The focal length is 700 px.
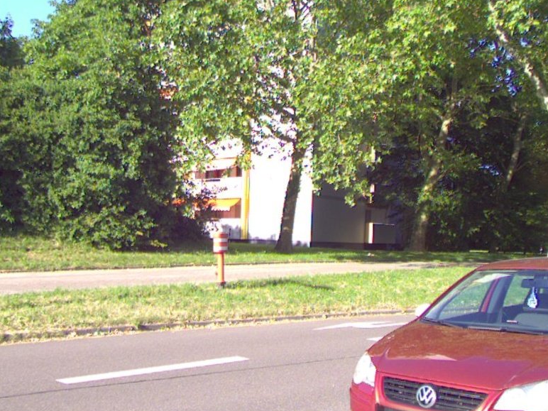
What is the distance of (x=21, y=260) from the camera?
18008mm

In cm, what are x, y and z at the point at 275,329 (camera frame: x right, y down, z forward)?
(0, 208, 1244)

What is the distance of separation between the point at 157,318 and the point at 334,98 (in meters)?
12.2

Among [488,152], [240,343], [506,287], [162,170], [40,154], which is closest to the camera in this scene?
[506,287]

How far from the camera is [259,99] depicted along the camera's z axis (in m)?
23.1

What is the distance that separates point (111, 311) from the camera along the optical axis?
11919 millimetres

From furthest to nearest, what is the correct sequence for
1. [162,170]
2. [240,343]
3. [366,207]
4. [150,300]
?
[366,207] > [162,170] > [150,300] > [240,343]

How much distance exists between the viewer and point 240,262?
75.9 ft

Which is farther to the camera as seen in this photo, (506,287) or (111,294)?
(111,294)

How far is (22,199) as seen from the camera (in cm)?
2120

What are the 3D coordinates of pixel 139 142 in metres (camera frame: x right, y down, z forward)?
(-4.37, -1.98, 22.52)

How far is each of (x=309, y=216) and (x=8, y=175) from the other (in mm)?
26815

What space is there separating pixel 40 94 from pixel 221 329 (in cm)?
1373

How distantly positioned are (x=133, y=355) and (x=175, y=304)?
404cm

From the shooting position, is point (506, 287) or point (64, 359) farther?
point (64, 359)

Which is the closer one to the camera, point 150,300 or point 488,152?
point 150,300

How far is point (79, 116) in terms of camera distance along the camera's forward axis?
22154 mm

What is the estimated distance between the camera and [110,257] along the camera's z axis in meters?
20.5

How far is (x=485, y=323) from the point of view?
535 cm

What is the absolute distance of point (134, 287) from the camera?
14219 mm

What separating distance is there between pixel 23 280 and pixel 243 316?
5317 mm

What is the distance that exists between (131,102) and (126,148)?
154 cm

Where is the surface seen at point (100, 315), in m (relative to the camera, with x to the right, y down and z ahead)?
(-2.94, 1.79, 11.60)
